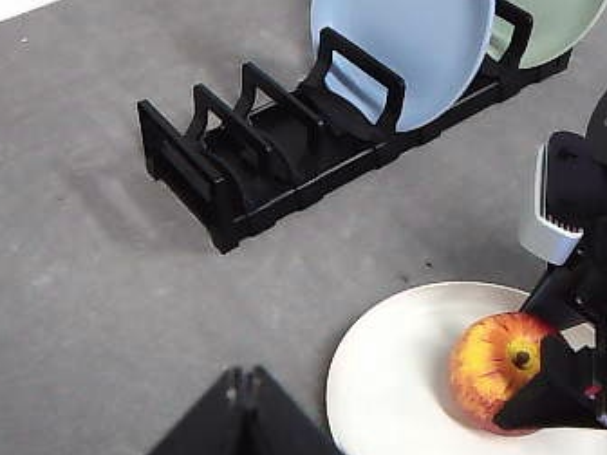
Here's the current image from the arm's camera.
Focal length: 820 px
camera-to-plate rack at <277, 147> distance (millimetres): 652
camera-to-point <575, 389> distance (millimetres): 456
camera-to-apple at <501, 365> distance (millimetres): 507
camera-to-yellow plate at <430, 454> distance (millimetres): 521
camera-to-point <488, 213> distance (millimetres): 674
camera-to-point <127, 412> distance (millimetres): 544
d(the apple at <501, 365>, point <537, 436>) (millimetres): 60
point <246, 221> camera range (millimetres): 637
